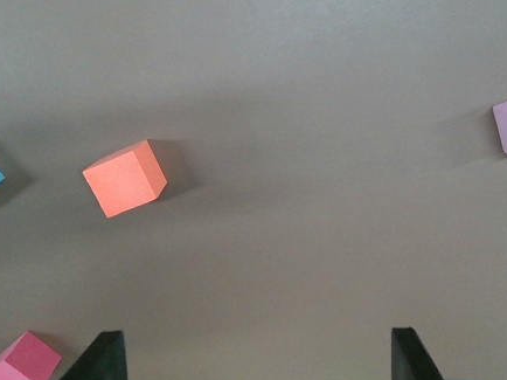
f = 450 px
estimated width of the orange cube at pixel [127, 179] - 8 cm
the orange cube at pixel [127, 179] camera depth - 49 cm
